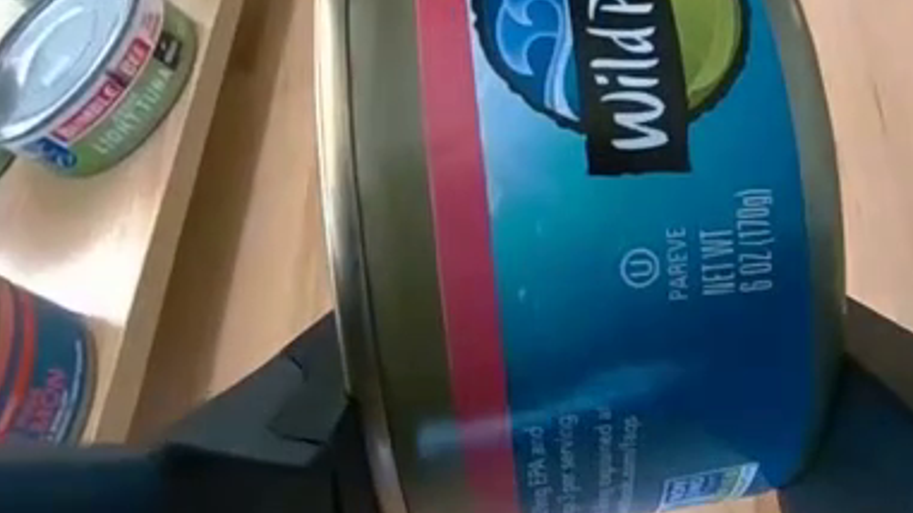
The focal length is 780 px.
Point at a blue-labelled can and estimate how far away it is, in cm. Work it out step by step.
Location: (585, 200)
Endpoints: (327, 228), (837, 177)
Span in the image = √((837 - 327)² + (228 - 177)²) = 513 px
True span ≈ 4.5 cm
Distance from the camera = focal length × true span / span in the image = 780 × 4.5 / 513 = 6.8 cm
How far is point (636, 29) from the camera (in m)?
0.07
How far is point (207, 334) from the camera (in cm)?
29.2
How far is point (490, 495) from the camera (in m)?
0.07
